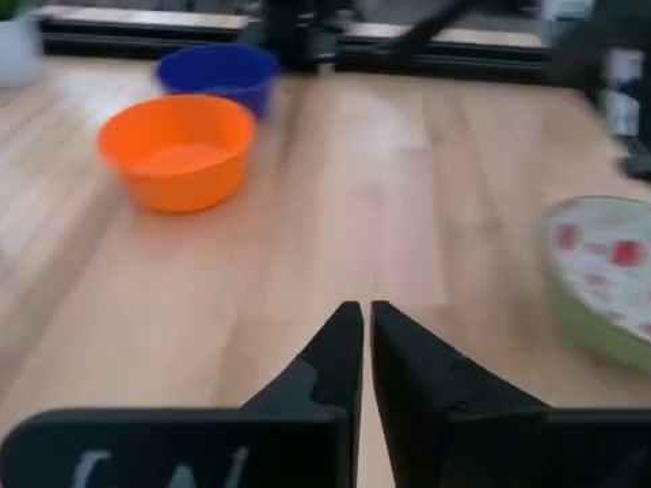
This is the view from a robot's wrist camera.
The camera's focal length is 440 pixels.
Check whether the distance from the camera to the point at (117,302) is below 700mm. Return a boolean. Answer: True
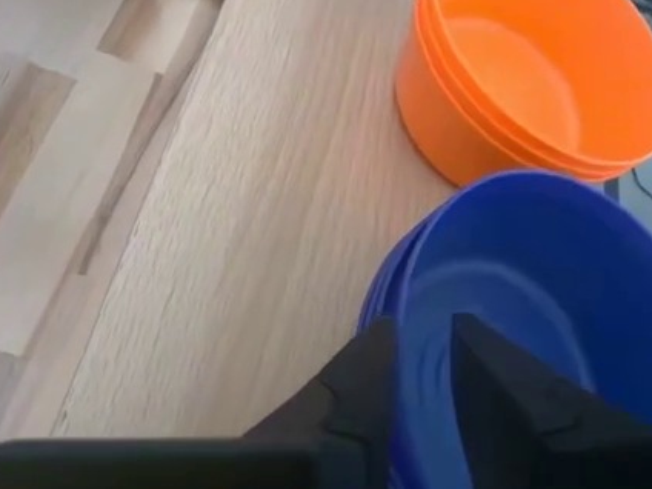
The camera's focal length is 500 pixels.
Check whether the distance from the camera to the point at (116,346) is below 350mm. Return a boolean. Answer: True
